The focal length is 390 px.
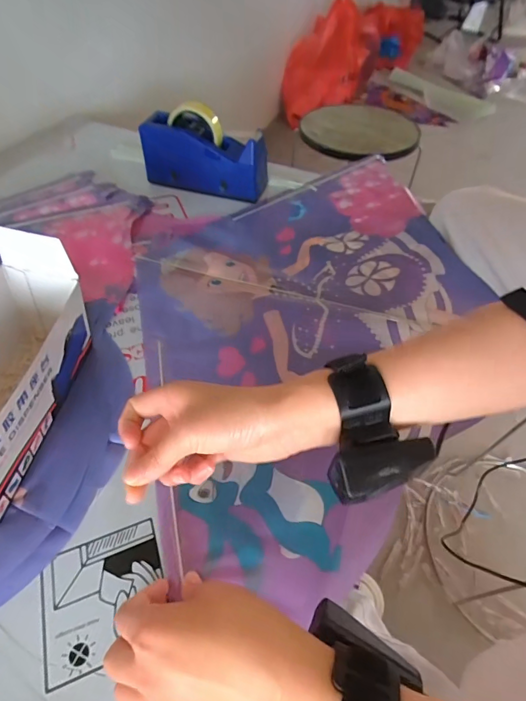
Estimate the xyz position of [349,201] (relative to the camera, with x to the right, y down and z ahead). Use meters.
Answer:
(0.152, -0.260, 0.682)

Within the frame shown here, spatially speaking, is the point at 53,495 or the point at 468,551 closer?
the point at 53,495

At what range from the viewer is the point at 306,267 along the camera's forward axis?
1.840 feet

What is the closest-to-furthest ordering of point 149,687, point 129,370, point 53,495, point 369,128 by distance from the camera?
point 149,687
point 53,495
point 129,370
point 369,128

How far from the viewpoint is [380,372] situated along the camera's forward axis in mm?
270

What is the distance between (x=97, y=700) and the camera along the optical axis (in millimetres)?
271

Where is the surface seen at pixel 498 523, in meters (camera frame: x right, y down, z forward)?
(0.477, 0.351, 0.790)

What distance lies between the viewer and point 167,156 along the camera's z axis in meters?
0.656

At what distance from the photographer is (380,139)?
99.4 centimetres

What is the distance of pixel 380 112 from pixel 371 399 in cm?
104.5

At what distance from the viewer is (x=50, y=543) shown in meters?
0.331

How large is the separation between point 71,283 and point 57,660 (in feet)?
1.032

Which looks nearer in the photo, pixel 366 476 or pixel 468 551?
pixel 366 476

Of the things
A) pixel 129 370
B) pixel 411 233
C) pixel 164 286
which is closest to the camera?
pixel 129 370

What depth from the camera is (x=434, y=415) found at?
276mm

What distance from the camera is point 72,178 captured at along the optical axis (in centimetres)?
66.6

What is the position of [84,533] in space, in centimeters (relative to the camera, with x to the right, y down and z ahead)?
(-15.5, 15.8, 33.9)

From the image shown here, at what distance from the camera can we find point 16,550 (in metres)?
0.324

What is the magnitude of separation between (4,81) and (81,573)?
0.882 metres

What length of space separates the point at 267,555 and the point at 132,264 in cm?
41.6

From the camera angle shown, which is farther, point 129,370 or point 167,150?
point 167,150

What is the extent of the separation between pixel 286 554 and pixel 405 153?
92.2 cm

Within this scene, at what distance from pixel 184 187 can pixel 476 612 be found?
91.5 centimetres
